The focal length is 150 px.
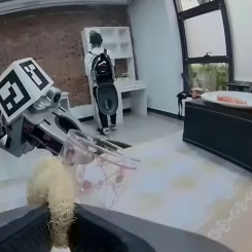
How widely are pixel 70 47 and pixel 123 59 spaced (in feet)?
3.958

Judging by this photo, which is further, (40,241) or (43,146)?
(43,146)

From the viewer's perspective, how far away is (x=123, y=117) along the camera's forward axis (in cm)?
343.5

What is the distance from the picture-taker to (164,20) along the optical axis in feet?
9.032

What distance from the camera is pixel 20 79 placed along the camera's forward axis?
0.165 metres

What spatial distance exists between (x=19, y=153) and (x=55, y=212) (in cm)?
20.2

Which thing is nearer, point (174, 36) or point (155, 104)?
point (174, 36)

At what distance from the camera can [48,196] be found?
9.3 cm

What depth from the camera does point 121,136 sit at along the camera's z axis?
249.7cm

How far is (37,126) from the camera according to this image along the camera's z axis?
0.192 meters

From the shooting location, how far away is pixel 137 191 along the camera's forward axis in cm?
24.3

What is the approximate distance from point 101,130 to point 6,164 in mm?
1643

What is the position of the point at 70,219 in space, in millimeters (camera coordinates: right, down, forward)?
(-32, 62, 88)

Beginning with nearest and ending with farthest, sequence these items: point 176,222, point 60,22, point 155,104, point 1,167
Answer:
1. point 176,222
2. point 1,167
3. point 60,22
4. point 155,104

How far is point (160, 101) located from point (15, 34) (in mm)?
3198

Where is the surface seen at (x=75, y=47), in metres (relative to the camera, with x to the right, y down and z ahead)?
(-0.931, -1.628, 2.898)

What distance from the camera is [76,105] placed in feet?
10.452
